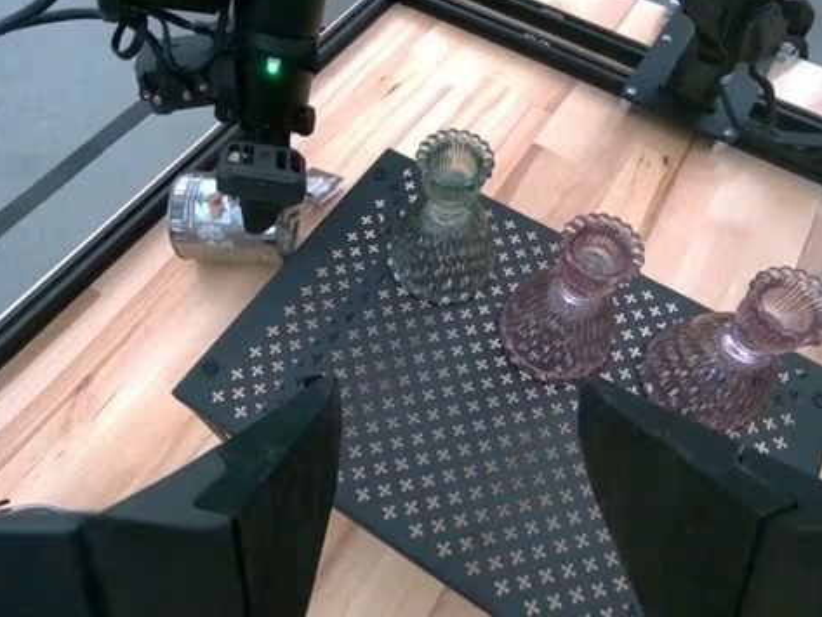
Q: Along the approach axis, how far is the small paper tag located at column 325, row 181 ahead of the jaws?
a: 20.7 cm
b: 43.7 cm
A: b
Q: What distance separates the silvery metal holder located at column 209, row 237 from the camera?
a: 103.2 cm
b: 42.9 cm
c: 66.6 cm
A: b
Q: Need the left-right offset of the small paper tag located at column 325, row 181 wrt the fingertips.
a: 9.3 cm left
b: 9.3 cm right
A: a
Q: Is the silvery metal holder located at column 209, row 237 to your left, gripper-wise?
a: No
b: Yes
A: b
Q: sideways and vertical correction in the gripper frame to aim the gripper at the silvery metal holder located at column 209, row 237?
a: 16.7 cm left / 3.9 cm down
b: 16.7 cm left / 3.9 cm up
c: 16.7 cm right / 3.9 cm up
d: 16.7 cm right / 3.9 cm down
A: a
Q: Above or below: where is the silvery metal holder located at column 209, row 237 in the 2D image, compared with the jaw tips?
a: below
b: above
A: b
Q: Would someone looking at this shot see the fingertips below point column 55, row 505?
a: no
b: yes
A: a
